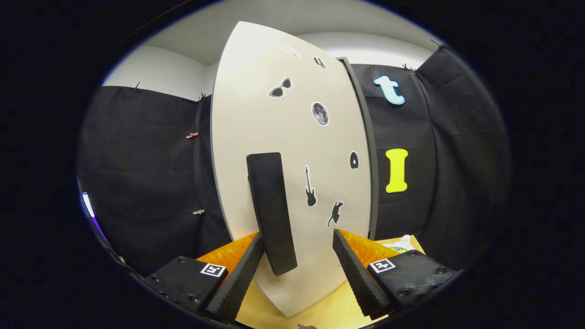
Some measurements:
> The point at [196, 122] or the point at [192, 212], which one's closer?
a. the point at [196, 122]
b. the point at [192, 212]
b
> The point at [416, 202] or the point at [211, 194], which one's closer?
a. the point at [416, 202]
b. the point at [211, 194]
a
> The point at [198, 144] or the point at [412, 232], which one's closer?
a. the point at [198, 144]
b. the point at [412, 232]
b
